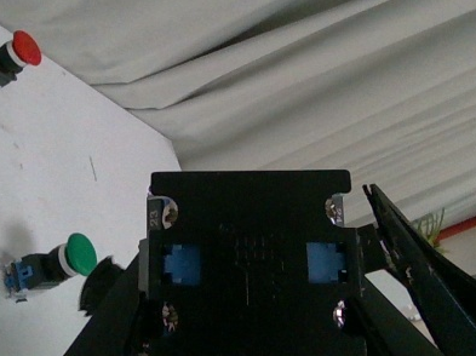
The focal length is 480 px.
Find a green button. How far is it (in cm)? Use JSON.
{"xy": [80, 252], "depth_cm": 40.2}
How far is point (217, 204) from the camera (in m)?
0.08
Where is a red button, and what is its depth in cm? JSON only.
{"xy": [24, 45], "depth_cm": 46.9}
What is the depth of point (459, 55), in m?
0.89
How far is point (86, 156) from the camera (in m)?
0.65
